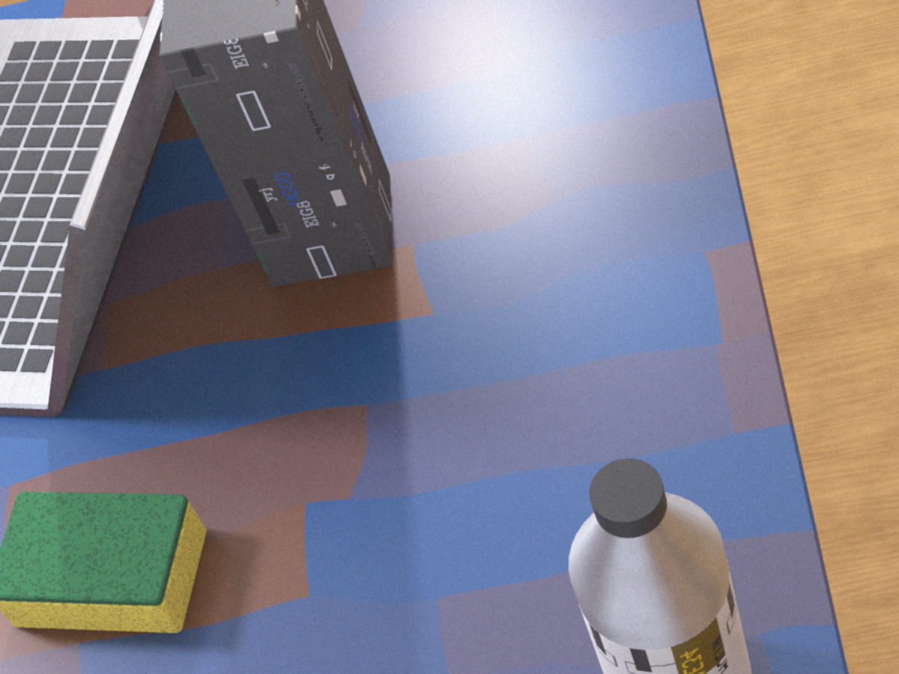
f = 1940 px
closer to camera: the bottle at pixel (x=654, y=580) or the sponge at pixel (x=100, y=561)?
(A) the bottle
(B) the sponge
A
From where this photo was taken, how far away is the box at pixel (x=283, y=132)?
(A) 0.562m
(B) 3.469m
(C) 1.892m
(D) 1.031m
D
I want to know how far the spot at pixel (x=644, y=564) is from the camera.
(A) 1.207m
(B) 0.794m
B
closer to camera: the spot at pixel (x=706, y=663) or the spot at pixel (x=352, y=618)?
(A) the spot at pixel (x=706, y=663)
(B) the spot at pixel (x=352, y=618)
A
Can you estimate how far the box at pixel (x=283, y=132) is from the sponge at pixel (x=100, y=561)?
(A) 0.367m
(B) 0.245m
B
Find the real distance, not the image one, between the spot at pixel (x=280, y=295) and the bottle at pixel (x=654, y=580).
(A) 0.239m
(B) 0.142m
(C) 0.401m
C
